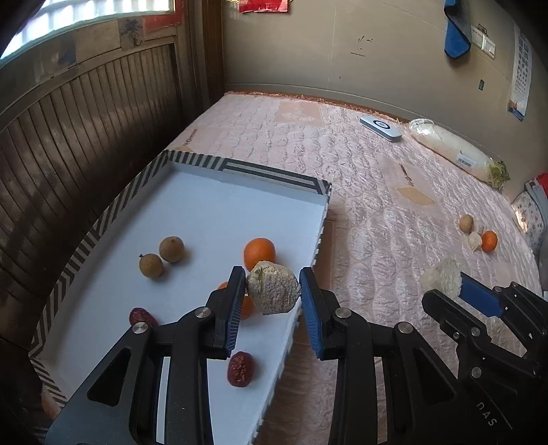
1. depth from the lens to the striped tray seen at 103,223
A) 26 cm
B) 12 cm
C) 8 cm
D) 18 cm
D)
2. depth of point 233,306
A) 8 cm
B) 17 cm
A)
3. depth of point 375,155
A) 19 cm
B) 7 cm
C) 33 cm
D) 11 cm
C)
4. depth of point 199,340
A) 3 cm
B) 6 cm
B)
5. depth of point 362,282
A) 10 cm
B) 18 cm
B)
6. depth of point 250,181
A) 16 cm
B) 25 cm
B)
